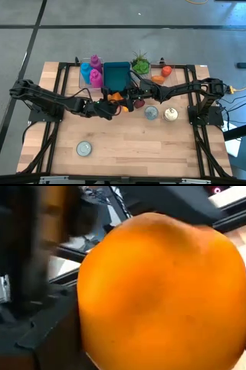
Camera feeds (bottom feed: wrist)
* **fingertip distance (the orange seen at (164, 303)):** 0.9 in
